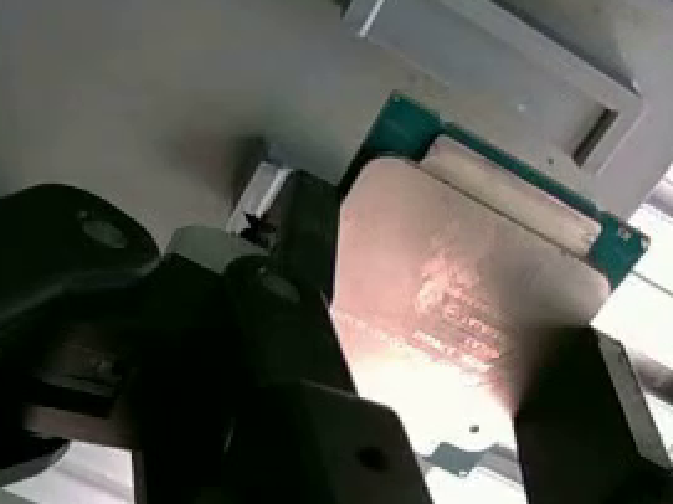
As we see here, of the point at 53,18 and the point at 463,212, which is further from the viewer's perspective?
the point at 53,18

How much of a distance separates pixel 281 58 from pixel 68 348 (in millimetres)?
109

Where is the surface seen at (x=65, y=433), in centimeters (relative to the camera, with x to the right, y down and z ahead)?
(-2.9, 1.9, 10.4)

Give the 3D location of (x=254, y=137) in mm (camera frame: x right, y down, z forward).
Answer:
(-17, -23, 207)

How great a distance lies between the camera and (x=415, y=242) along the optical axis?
0.468 feet

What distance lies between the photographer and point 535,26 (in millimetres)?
187

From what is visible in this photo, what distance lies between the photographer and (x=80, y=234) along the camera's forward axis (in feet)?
0.349

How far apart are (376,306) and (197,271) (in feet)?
0.125

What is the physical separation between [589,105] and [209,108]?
0.075 m

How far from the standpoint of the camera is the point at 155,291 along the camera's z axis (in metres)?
0.110

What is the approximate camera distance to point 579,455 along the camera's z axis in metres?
0.135

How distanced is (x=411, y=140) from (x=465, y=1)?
5.4cm

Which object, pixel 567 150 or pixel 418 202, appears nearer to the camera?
pixel 418 202

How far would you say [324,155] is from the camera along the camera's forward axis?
20.8 cm

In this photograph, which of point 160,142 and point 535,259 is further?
point 160,142

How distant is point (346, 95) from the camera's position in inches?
7.97

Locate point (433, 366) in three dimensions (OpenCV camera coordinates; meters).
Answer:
(0.015, 0.018, 0.151)

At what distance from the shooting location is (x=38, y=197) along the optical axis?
0.109 m

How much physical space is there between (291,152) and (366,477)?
0.133 m

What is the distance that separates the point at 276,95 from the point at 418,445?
8.1 centimetres

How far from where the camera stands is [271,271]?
0.380ft
